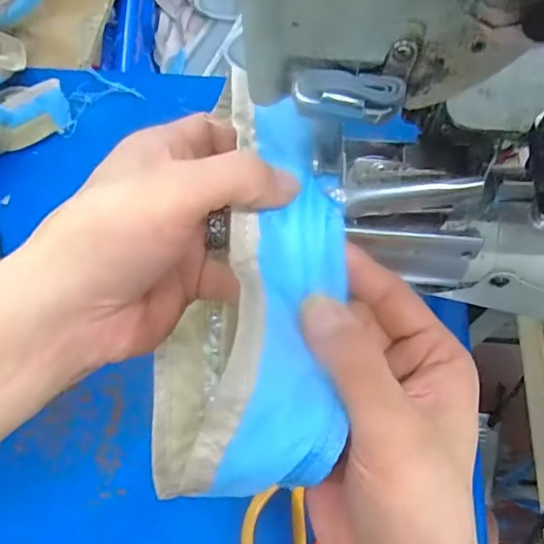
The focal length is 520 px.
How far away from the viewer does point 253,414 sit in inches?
7.34

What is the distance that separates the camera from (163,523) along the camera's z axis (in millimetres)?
416

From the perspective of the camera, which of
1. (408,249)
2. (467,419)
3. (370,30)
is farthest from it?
(408,249)

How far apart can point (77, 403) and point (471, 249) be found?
0.37 m

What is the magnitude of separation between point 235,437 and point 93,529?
302 millimetres

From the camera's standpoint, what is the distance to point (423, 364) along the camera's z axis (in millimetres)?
218

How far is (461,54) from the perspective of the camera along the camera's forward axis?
0.15 metres

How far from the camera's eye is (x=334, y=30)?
0.15m

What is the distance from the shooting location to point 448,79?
0.518ft

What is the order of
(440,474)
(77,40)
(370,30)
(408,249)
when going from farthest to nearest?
1. (77,40)
2. (408,249)
3. (440,474)
4. (370,30)

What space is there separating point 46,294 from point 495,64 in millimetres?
163

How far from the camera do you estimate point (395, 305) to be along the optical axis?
0.23m

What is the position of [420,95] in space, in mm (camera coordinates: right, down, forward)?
(48, -56, 165)

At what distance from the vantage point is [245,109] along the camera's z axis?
251 millimetres

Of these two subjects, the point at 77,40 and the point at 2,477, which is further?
the point at 77,40

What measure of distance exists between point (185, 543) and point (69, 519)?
0.322 feet

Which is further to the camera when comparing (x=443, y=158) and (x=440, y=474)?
(x=443, y=158)

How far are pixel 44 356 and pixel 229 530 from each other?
28.3 centimetres

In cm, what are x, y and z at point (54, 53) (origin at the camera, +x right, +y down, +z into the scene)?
(-30.1, -30.2, 71.3)

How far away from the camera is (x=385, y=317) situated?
0.758 ft

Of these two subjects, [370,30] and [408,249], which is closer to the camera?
[370,30]

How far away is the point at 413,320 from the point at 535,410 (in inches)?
9.20

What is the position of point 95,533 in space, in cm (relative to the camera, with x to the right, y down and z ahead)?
(-14.3, 21.1, 41.7)
